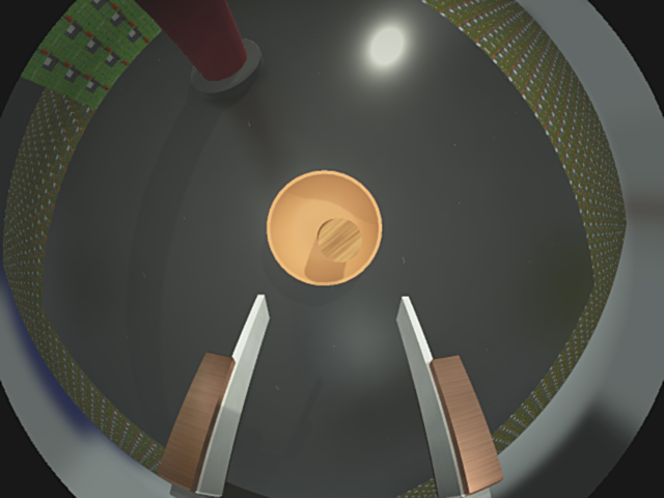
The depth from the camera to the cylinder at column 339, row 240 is 183 mm.
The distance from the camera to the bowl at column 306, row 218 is 218 mm.
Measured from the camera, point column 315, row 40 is 193 mm away.
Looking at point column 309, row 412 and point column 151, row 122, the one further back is point column 309, row 412.
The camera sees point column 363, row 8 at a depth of 186 mm.
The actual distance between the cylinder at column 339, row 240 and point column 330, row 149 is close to 101 mm.
